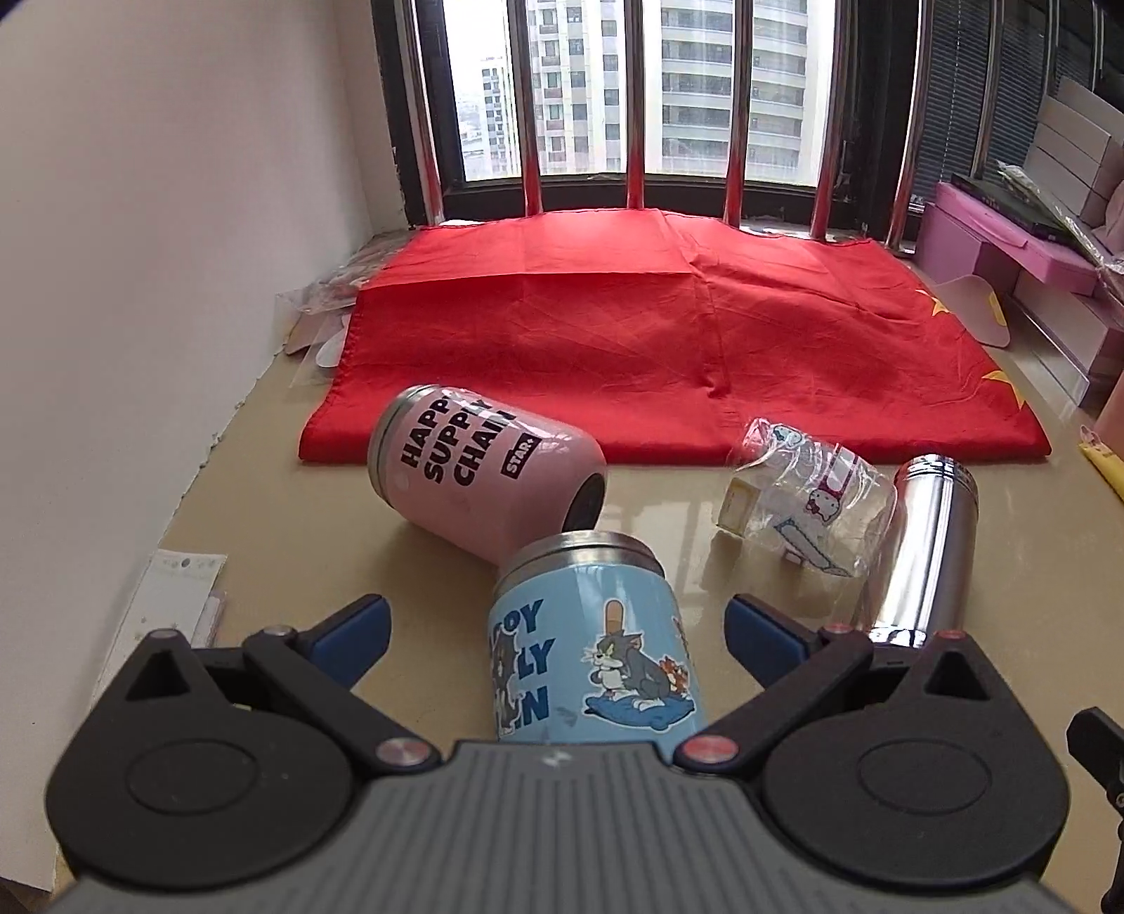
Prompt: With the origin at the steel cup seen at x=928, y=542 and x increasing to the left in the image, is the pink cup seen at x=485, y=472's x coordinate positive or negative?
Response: positive

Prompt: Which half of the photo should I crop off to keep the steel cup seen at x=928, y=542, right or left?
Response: left

